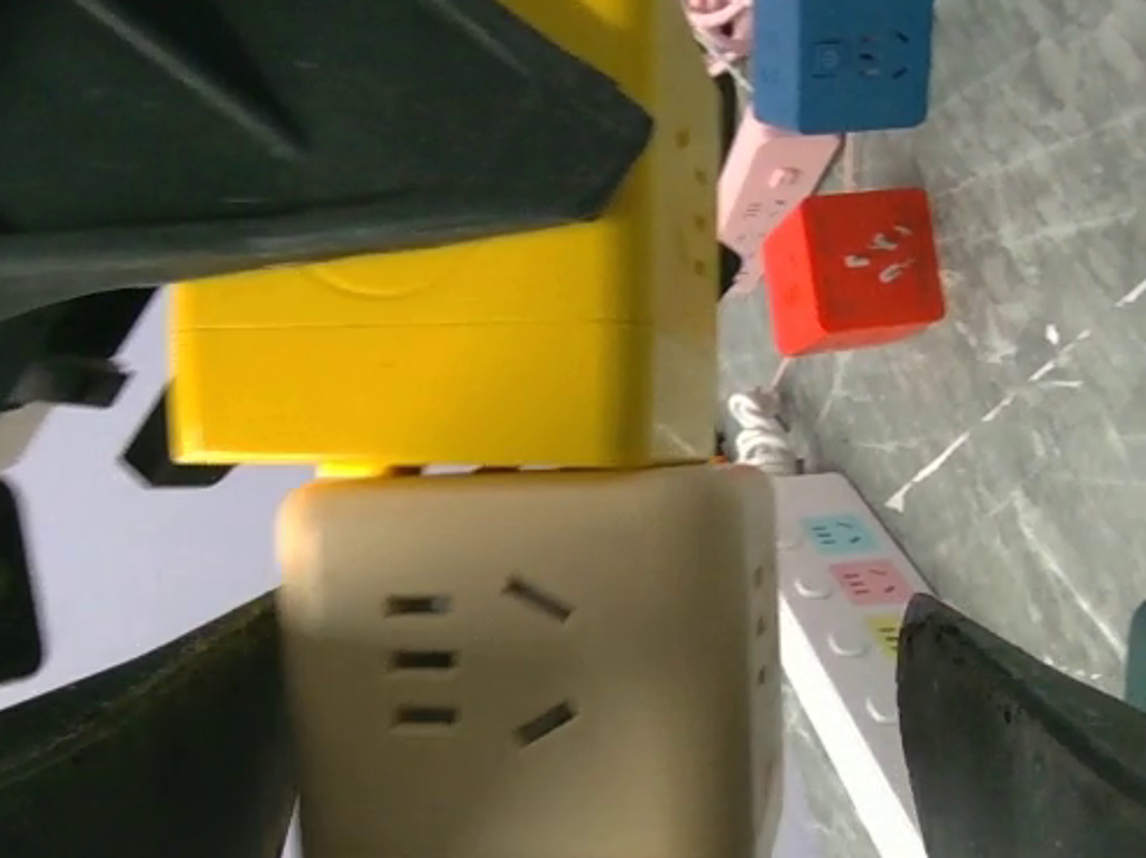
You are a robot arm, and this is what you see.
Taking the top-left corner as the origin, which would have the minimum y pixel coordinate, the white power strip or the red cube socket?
The red cube socket
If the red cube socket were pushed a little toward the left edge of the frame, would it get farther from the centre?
No
